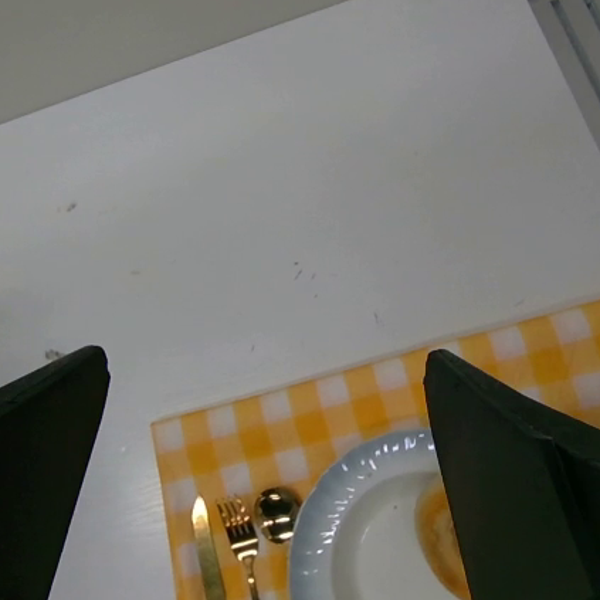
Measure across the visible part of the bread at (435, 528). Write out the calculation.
Actual size ≈ 6.9 cm
Endpoints: (427, 492), (450, 591)
Apparent size = sqrt((450 - 427)^2 + (591 - 492)^2) = 102 px
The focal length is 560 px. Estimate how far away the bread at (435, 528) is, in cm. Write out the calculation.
Depth = focal length * actual size / apparent size = 560 * 6.9 / 102 = 37.9 cm
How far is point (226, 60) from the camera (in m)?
0.620
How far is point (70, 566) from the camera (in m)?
0.494
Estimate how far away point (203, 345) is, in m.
0.528
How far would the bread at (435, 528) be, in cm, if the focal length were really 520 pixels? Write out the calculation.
Depth = focal length * actual size / apparent size = 520 * 6.9 / 102 = 35.2 cm
